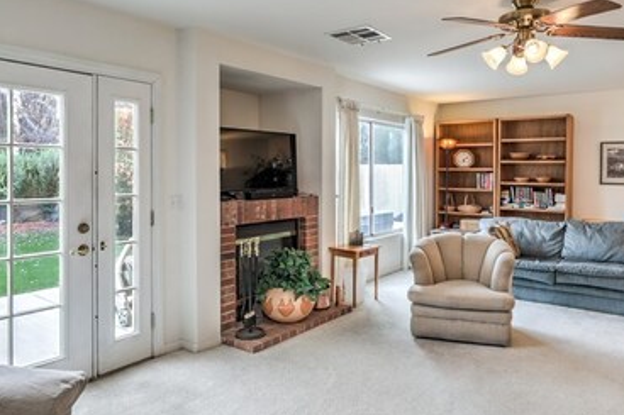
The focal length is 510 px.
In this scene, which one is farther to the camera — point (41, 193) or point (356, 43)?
point (356, 43)

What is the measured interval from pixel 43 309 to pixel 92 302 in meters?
0.29

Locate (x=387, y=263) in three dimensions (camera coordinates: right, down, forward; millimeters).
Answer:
(987, 722, 6660)

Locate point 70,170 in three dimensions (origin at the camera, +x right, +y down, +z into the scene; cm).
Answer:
(-149, -23, 319)

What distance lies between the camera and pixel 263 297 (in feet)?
14.5

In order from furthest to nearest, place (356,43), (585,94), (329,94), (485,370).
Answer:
(585,94) → (329,94) → (356,43) → (485,370)

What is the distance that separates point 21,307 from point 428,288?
9.27ft

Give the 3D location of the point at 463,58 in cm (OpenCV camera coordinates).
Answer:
(139, -136, 457)

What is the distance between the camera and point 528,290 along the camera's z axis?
208 inches

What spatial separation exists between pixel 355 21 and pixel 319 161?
1686mm

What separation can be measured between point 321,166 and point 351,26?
1603 mm

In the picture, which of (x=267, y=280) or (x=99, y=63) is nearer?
(x=99, y=63)

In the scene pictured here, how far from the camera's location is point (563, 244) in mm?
5425

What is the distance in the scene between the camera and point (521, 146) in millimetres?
6994

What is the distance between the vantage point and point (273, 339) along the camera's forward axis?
3.99 metres

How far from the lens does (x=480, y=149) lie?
7365 mm

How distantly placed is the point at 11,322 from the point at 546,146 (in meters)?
6.36

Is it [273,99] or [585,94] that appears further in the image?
[585,94]

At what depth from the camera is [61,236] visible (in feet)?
10.5

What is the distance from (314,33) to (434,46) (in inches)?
41.8

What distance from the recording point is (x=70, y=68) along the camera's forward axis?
124 inches

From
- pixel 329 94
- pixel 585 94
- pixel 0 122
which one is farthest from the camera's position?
pixel 585 94

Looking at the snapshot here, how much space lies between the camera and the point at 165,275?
3807 mm
